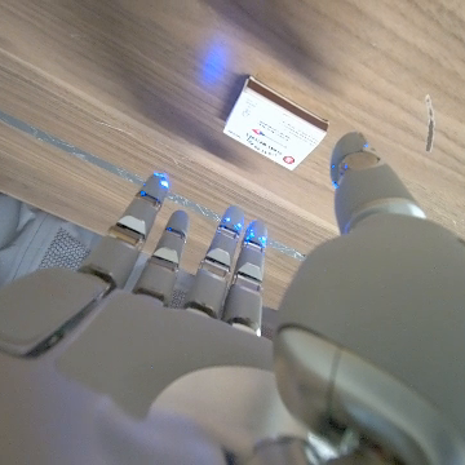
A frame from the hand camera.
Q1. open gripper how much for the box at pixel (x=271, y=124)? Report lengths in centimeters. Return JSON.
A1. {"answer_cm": 3.5}

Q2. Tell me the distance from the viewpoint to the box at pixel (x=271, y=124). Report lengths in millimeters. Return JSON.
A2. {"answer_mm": 169}

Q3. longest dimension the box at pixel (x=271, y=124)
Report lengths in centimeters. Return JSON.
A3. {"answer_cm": 5.3}

